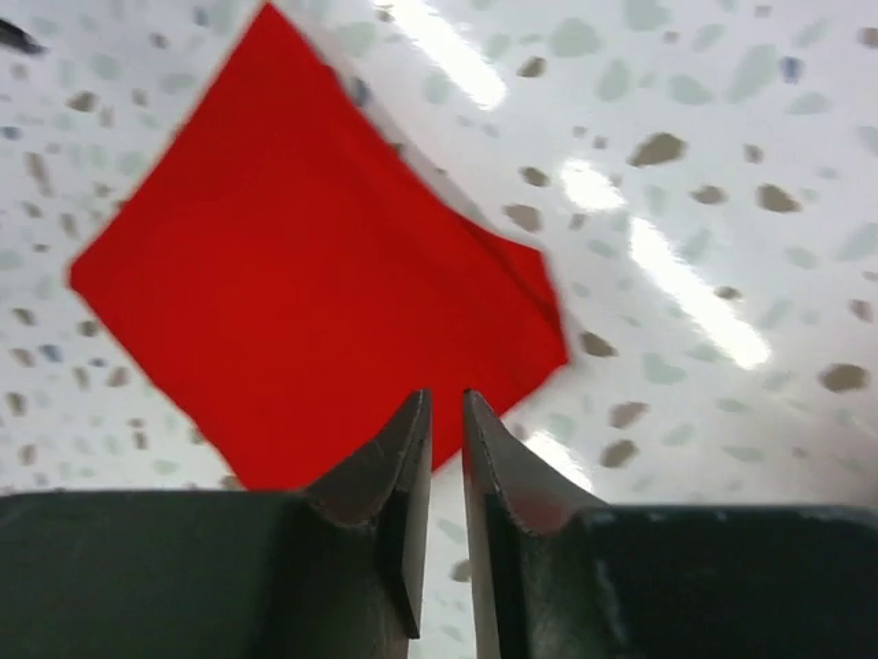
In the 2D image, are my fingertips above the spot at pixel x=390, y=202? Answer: no
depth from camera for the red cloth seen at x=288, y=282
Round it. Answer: 31 cm
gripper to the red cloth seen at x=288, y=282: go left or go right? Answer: left
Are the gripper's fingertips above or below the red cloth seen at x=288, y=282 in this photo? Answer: below
